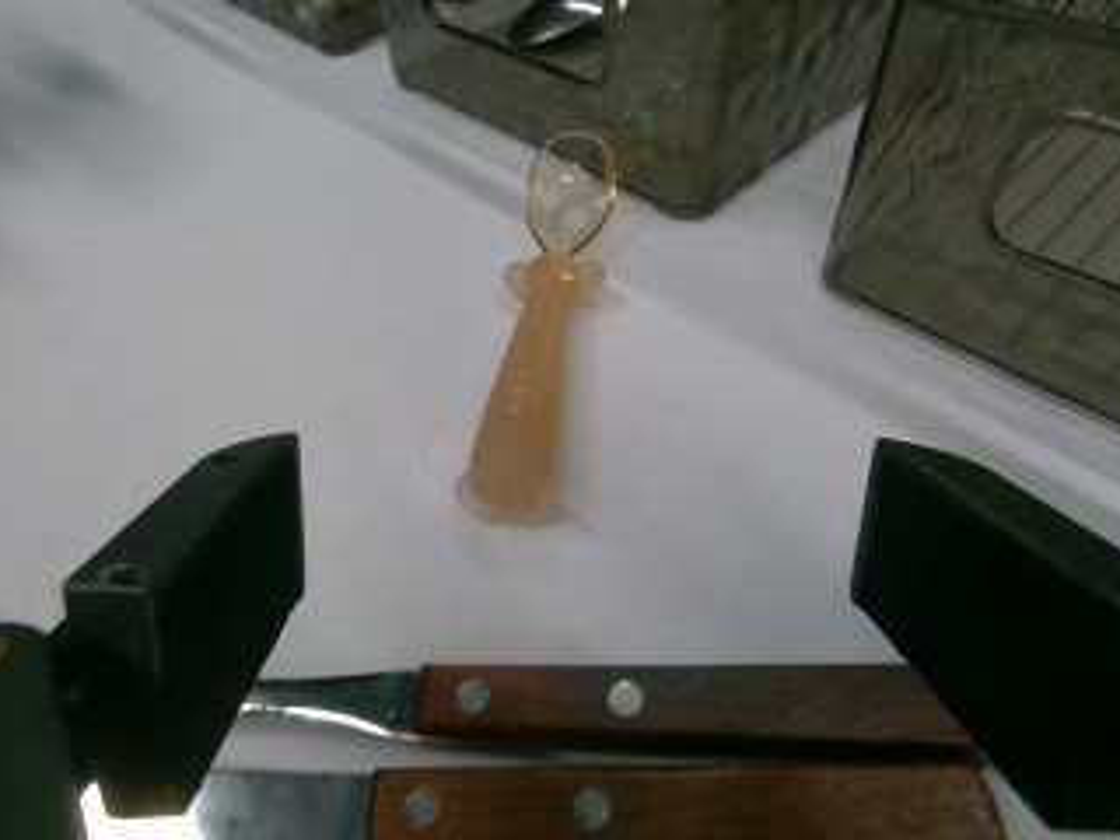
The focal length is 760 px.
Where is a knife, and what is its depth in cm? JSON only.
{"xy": [708, 708], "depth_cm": 12.9}
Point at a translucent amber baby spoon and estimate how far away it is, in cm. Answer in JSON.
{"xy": [505, 484], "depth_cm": 15.8}
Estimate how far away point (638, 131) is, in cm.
21.9
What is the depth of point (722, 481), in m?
0.168
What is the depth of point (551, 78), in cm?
23.3
